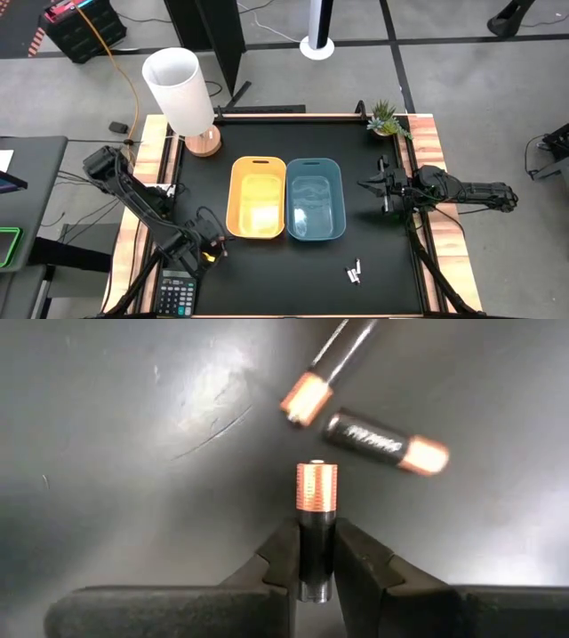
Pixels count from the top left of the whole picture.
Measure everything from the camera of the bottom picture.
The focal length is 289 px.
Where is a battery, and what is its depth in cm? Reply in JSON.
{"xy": [318, 497], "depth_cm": 9.7}
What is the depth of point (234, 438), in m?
0.129
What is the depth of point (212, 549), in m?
0.135
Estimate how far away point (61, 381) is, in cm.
11.8
